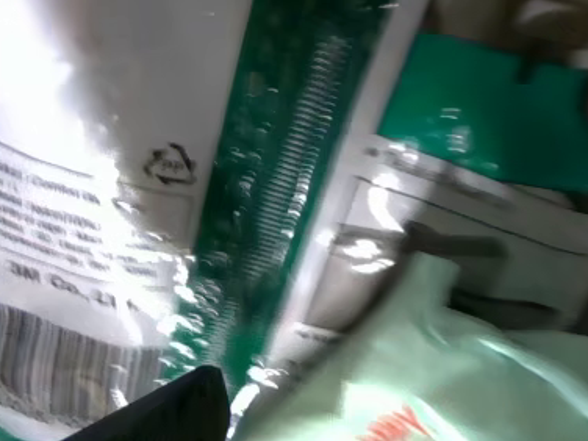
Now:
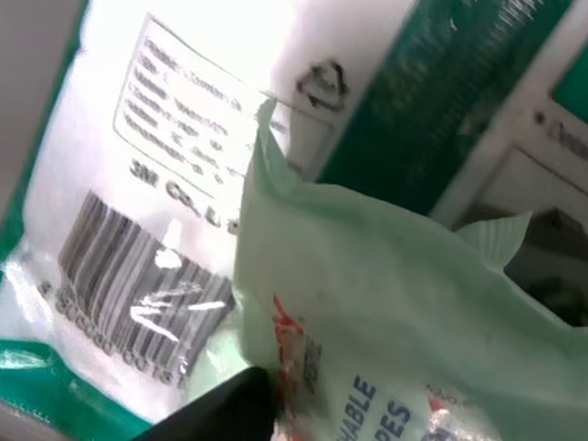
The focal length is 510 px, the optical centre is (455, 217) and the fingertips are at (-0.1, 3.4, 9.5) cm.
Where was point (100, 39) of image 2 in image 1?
out of view
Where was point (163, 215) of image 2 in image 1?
[55, 304]
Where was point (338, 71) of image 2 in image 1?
[178, 149]
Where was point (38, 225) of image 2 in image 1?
out of view
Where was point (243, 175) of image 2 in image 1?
[121, 258]
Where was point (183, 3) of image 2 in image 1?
[6, 117]
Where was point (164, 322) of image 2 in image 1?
[95, 390]
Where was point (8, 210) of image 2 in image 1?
out of view
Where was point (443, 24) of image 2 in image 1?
[264, 90]
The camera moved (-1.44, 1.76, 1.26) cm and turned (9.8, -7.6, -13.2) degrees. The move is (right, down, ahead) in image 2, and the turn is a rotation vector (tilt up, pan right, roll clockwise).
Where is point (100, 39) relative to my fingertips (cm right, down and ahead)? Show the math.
In image 1: out of view, so can't triangulate
Depth by eye: about 8.4 cm
Right of the camera = (x - centre x) * depth / focal length = (100 - 455) * 8.4 / 510 = -5.8 cm
Down from the camera = (y - centre y) * depth / focal length = (39 - 217) * 8.4 / 510 = -2.9 cm
Offset = (right, down, depth) - fingertips = (-5.8, -2.9, 8.4) - (-0.1, 3.4, 9.5) = (-5.7, -6.3, -1.1) cm
If I closed now, would that point be between the fingertips? no
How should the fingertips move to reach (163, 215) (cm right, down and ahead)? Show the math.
In image 1: (55, 304)
Lens distortion: small
With the camera's turn undone = (55, 304) rotated by (-9.8, 7.6, 13.2) degrees = (127, 302)
Parallax in y = 302 - 215 = 87 px
Pixels from centre = 302 - 217 = 85 px
Depth = (focal length * move down - pixels from centre * move ahead) / parallax = (510 * 1.76 - 85 * 1.26) / 87 = (897.6 - 107.1) / 87 = 790.5 / 87 = 9.1 cm
Right of the camera = (x - centre x) * depth / focal length = (163 - 455) * 9.1 / 510 = -5.2 cm
Down from the camera = (y - centre y) * depth / focal length = (215 - 217) * 9.1 / 510 = 0.0 cm
Offset = (right, down, depth) - fingertips = (-5.2, 0.0, 9.1) - (-0.1, 3.4, 9.5) = (-5.1, -3.4, -0.4) cm
If I closed now, would that point be between the fingertips? no
